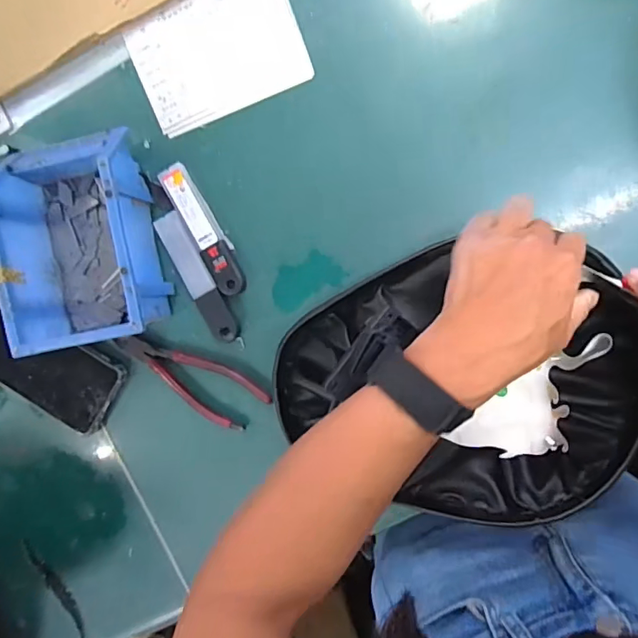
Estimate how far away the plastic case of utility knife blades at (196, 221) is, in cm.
45.8
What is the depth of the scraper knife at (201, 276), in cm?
46.2
